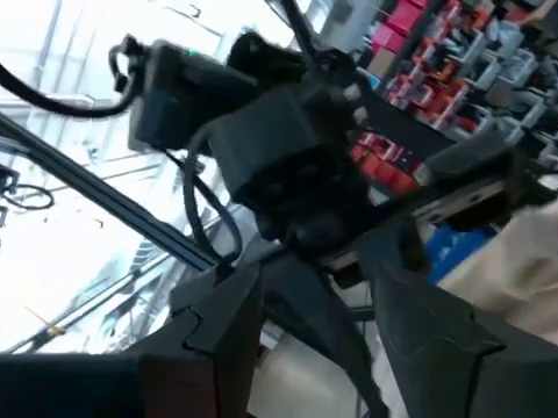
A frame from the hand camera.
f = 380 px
Q: Check if the spot at x=541, y=74 is closer to camera than the spot at x=63, y=94.
A: Yes.
Q: Given 2 m, is the spot at x=88, y=31 nearer the camera than that?
A: No.
Q: Depth order question: does the spot at x=45, y=346 come after the spot at x=381, y=238 going away from the camera?
A: Yes.
Q: How far are the spot at x=73, y=128 and the spot at x=541, y=74 from each other?
A: I'd say 3.15 m.
Q: Find the depth of the spot at x=73, y=128.
A: Somewhere near 2.99 m.
Q: What's the distance between the spot at x=45, y=346 and the spot at x=381, y=238?
A: Around 3.87 m, point to point.
Q: what depth is the spot at x=62, y=88 at
A: 2.63 m or so.
